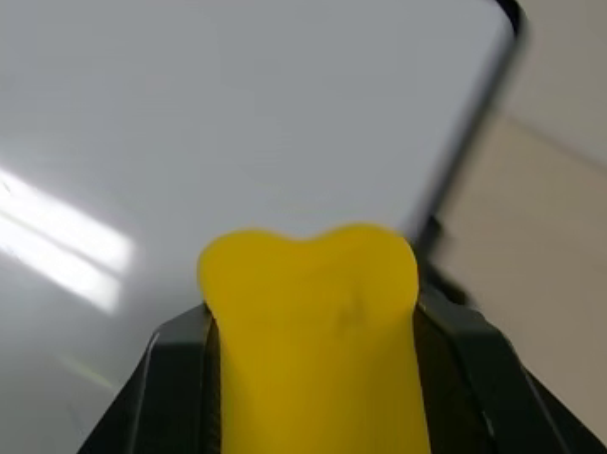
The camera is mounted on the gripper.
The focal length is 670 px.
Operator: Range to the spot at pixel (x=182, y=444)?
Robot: It's about 6.4 centimeters away.
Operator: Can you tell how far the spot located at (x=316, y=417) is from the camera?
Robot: Maybe 8.6 centimeters.
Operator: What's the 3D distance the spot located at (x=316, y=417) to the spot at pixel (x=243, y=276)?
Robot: About 2.3 centimeters.
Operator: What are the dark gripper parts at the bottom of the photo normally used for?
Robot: They are used for grasping and holding things.
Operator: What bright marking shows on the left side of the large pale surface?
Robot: There are bright white slanted streaks that look like reflected light.
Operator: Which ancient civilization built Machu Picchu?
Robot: The Inca civilization built Machu Picchu.
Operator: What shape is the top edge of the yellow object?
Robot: It is wavy, with two rounded bumps and a shallow dip between them.
